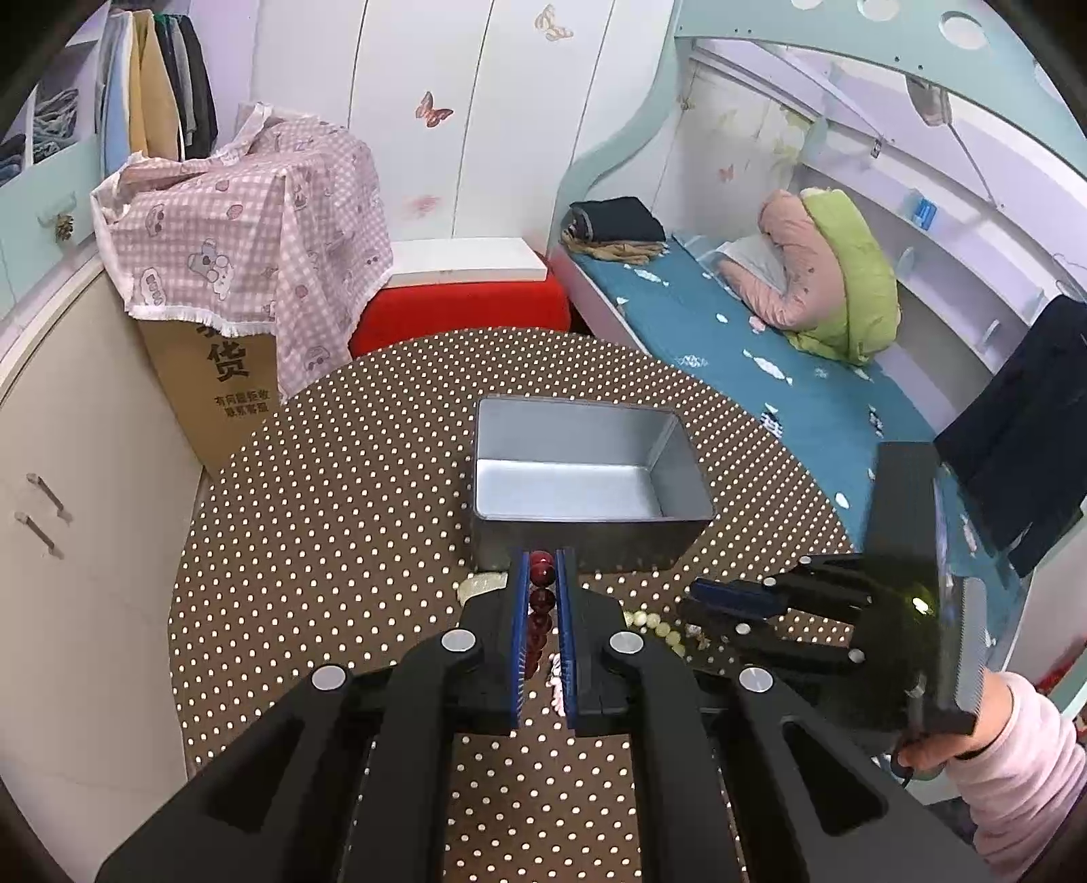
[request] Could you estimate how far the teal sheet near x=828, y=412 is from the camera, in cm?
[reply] approximately 100.3cm
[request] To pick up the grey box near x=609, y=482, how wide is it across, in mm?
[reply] approximately 109mm
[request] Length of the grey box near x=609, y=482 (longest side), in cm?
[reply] approximately 16.2cm
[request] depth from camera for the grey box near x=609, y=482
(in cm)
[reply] approximately 31.9cm
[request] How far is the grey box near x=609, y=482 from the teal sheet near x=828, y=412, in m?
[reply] approximately 1.032m
